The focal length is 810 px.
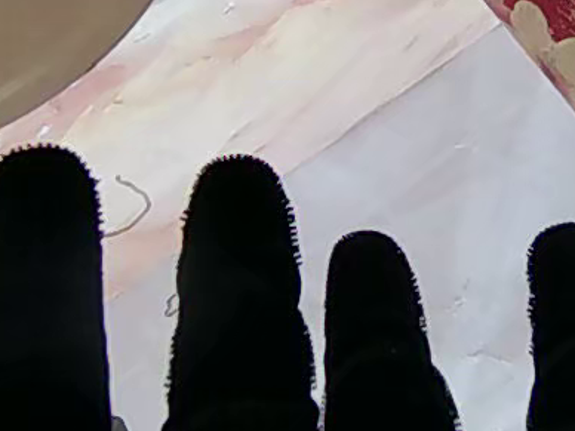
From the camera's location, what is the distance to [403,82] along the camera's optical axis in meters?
0.48

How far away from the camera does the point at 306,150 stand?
18.69 inches

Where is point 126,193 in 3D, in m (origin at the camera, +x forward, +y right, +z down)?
(0.334, -0.063, -0.010)

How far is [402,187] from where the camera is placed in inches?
19.63

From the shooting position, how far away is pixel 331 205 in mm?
499

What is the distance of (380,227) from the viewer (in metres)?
0.49

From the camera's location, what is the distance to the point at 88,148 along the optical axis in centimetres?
27.0

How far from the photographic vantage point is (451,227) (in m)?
0.49

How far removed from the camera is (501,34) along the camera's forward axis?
20.73 inches

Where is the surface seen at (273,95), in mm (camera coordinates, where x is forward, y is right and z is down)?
(345, -5, -52)

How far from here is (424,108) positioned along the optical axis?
51.3cm

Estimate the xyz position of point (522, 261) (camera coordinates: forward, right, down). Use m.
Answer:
(0.477, 0.140, 0.027)
